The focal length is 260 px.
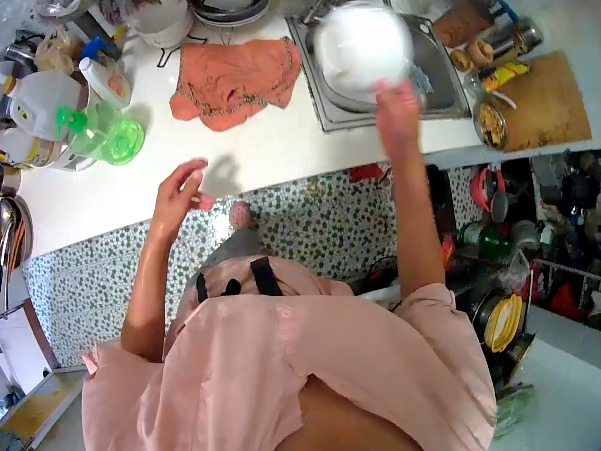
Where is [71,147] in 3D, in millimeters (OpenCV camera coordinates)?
(-486, -171, 374)

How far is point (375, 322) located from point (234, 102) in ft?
1.750

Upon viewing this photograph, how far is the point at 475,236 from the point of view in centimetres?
144.5

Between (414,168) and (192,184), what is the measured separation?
323 mm

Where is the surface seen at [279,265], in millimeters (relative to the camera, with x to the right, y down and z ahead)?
(-35, 69, 440)

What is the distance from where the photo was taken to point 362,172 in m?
1.455

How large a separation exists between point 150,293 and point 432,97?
1.066 meters

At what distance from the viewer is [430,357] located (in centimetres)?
23.5

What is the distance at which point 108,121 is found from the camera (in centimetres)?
40.6

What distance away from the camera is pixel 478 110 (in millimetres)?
666

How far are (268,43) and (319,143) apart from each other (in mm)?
301

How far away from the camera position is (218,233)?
4.497 feet

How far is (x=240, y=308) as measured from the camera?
29.0cm

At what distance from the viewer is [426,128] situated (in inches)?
51.86

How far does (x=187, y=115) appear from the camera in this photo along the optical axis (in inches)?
20.62

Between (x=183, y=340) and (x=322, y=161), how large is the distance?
20.08 inches

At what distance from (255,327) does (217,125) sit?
0.466 m

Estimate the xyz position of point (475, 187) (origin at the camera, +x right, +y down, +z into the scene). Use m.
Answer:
(1.330, -0.282, 1.615)
